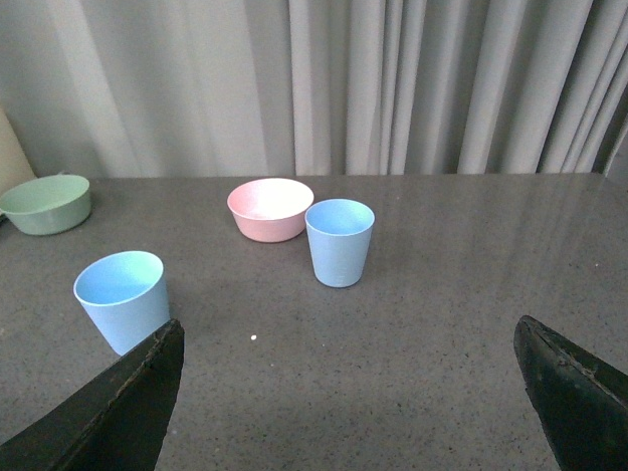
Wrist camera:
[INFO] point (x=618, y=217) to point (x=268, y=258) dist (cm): 51.8
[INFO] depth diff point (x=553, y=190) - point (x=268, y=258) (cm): 15.2
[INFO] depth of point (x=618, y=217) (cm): 58.7
